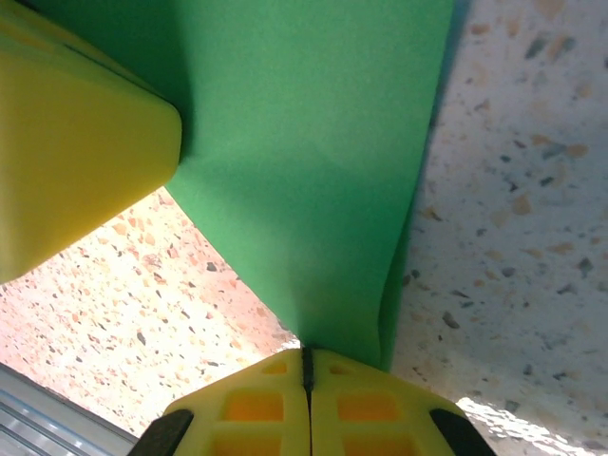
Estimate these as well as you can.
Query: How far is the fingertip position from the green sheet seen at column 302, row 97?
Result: approximately 0.065 m
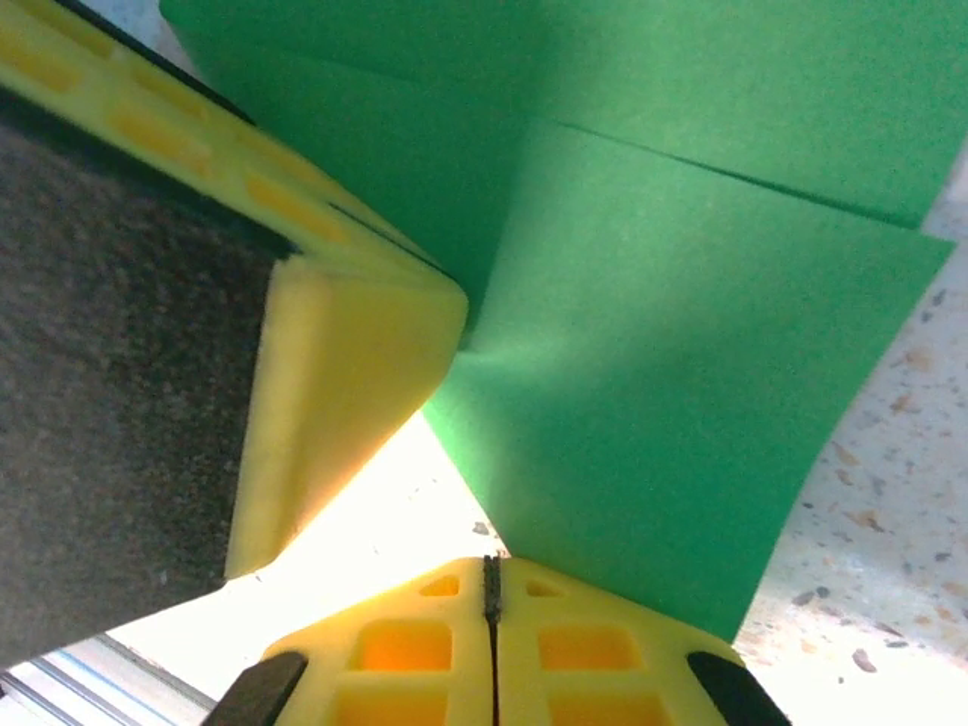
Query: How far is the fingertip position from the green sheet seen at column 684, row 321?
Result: approximately 0.051 m
